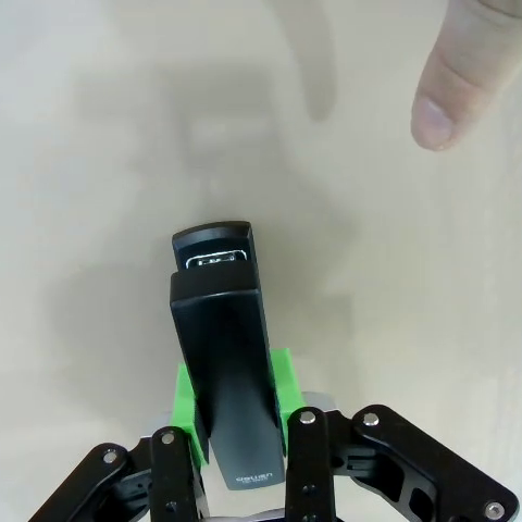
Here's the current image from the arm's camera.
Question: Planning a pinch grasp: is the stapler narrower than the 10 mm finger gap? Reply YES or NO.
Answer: NO

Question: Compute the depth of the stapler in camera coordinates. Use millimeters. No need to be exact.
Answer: 118 mm

